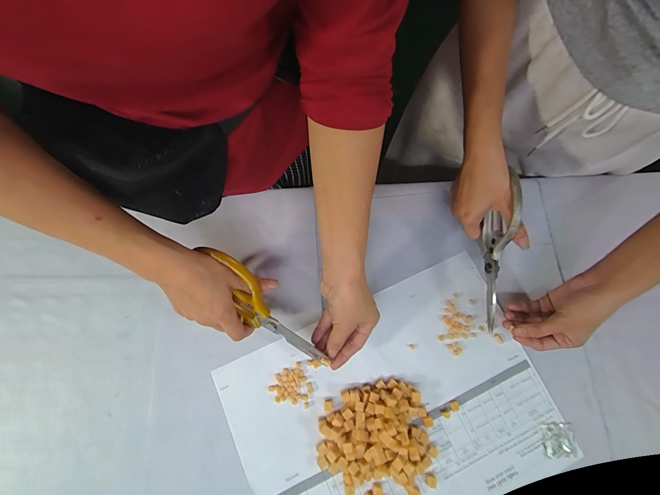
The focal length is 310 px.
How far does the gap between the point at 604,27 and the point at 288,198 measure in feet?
1.291

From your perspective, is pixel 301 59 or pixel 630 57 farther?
pixel 630 57

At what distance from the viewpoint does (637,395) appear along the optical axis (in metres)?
0.430

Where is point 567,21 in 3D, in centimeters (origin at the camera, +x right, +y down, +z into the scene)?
(24.5, -23.4, 32.0)

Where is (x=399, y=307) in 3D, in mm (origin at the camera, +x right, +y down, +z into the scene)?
(97, 85, 435)

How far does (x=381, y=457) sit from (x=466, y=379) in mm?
150

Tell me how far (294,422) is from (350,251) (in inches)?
9.57

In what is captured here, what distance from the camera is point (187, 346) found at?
0.413 metres

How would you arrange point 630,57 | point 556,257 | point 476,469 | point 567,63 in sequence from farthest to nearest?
point 556,257, point 476,469, point 567,63, point 630,57

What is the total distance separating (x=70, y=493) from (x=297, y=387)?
0.295 meters

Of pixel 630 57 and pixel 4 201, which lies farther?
pixel 630 57

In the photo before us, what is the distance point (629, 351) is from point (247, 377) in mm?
542

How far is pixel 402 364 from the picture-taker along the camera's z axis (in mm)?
417

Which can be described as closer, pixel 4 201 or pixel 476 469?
pixel 4 201

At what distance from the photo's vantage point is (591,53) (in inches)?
12.42

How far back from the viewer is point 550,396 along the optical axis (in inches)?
16.41

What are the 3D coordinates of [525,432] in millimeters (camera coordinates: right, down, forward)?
(255, 242, 404)

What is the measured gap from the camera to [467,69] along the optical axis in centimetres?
35.6

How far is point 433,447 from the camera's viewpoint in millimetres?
388

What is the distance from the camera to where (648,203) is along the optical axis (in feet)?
1.600

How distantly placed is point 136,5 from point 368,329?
33.8cm

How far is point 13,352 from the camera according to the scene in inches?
16.18

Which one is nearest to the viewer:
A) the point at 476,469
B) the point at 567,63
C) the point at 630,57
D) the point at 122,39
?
the point at 122,39
